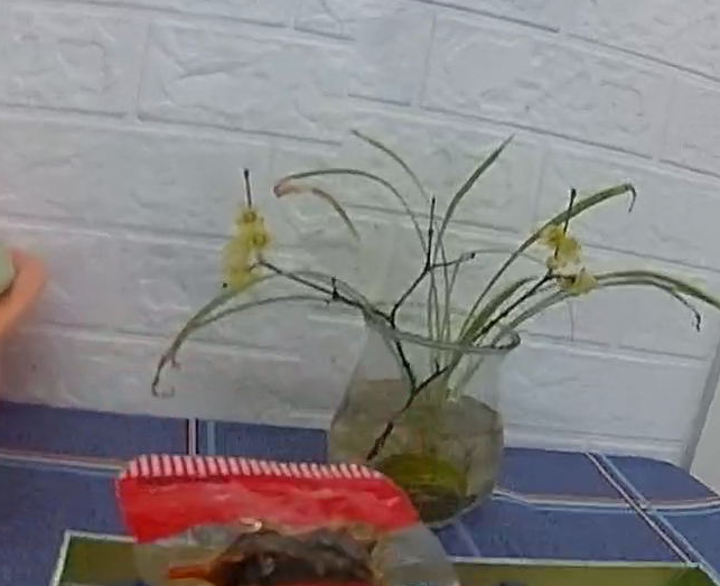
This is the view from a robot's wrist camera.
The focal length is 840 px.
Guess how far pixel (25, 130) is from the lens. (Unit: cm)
Maybe 51.8 cm.
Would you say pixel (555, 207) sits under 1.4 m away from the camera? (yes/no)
Yes.
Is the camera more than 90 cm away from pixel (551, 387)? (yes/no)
No.
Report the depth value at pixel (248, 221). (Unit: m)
Roughly 0.484 m.
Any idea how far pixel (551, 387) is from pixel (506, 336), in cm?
Approximately 16.2 cm.
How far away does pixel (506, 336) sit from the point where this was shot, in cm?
Maybe 49.1 cm.
